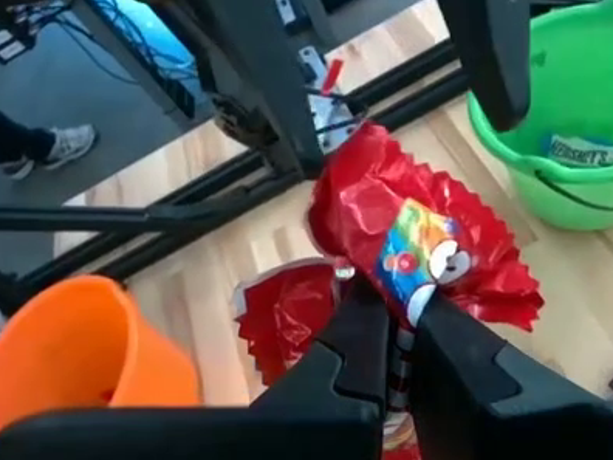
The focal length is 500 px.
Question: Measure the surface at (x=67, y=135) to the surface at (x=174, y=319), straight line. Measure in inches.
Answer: around 81 inches

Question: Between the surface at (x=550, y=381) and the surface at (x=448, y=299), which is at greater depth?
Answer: the surface at (x=448, y=299)

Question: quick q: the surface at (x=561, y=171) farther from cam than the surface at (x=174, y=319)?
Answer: no

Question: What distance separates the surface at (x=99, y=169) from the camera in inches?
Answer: around 86 inches

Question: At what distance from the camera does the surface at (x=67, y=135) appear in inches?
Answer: around 92 inches

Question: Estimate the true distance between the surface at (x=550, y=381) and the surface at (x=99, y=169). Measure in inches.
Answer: around 91 inches

